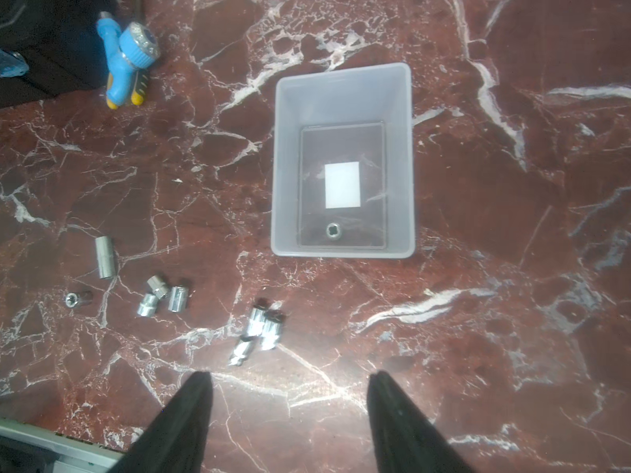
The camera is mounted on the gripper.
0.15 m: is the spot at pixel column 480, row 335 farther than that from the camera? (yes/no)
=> yes
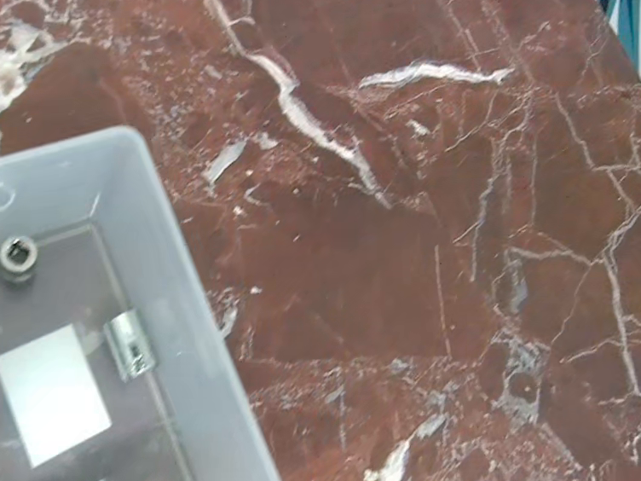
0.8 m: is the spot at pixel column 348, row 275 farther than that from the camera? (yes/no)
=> no
